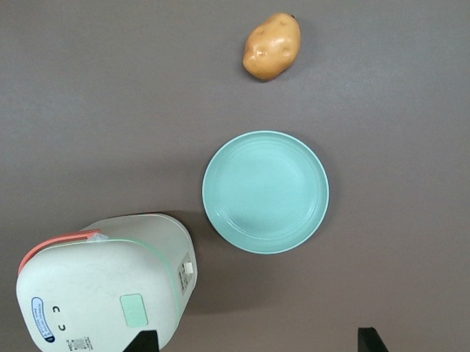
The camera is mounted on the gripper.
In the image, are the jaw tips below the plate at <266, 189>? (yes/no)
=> Yes.
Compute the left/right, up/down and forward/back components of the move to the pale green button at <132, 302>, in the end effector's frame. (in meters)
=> Left: 0.172 meters; down: 0.090 meters; forward: 0.237 meters.
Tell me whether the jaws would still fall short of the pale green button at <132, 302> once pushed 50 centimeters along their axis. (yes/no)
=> No.
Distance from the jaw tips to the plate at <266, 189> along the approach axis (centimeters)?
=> 40.3 centimeters.
